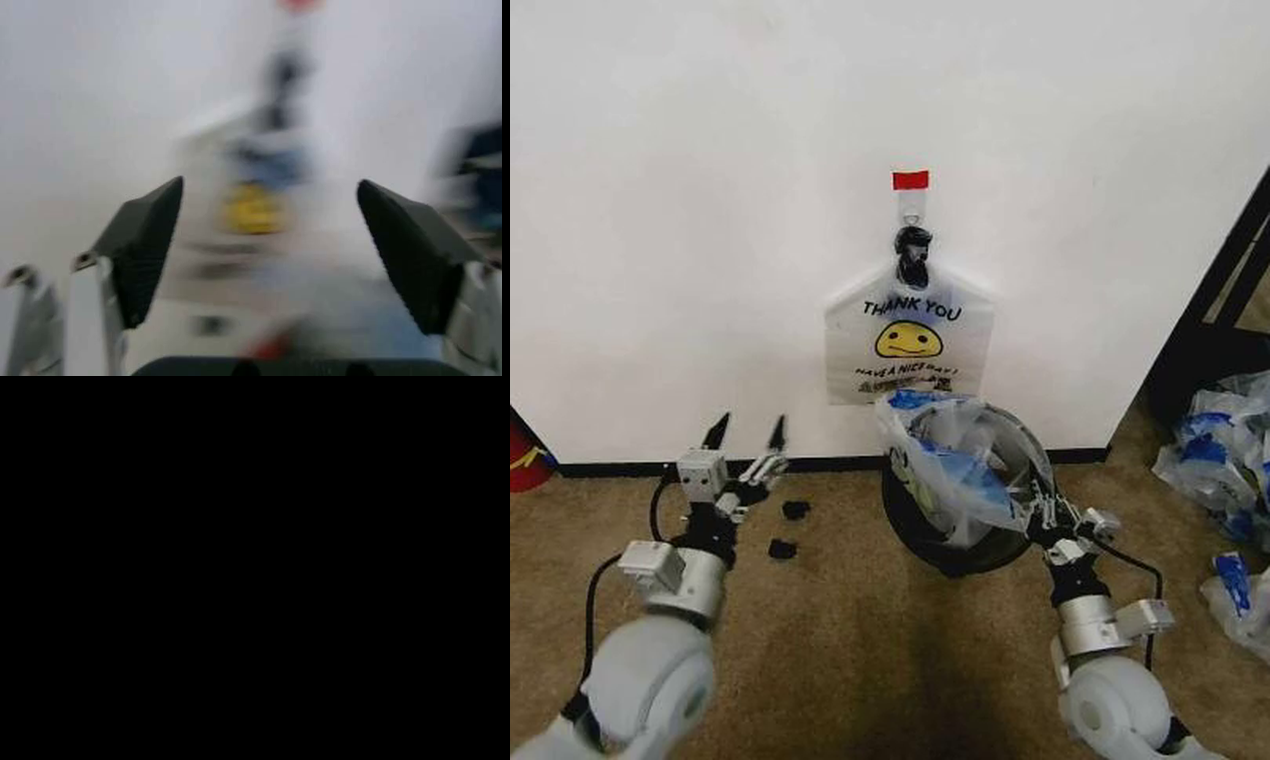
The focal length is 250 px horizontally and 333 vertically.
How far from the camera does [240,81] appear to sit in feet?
1.324

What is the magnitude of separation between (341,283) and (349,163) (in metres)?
0.243

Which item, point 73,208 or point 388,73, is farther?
point 388,73

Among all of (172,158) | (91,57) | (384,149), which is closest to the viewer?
(91,57)

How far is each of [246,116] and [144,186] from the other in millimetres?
188

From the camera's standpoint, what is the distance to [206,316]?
1.766 ft

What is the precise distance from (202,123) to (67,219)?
0.239 meters

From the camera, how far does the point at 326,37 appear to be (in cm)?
42.1

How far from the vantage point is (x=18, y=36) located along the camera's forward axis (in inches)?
12.25

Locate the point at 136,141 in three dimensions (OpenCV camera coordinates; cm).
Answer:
(-17.3, -5.7, 38.9)

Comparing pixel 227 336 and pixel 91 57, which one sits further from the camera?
pixel 227 336

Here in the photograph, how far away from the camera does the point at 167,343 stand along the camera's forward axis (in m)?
0.533

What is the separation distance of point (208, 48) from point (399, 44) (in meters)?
0.351

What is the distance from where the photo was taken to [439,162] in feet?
1.951

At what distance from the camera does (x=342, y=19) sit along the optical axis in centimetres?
42.0

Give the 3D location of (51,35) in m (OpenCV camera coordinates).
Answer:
(-0.252, -0.149, 0.319)

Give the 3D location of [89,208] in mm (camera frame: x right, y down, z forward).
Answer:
(-254, 21, 401)

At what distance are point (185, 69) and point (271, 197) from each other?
0.227 metres

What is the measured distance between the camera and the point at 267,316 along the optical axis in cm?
59.1

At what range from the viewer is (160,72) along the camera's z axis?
1.209 feet

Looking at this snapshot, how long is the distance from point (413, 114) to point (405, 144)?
0.049m

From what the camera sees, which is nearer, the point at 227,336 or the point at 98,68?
the point at 98,68

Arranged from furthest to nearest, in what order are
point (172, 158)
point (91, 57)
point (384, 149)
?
point (384, 149) > point (172, 158) > point (91, 57)
